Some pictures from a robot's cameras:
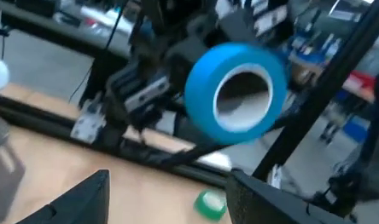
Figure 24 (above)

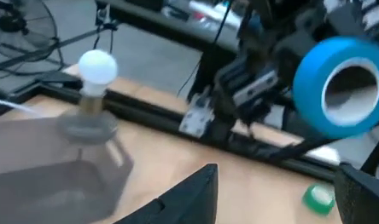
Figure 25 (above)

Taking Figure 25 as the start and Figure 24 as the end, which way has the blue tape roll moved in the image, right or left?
Left.
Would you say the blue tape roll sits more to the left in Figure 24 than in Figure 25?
Yes.
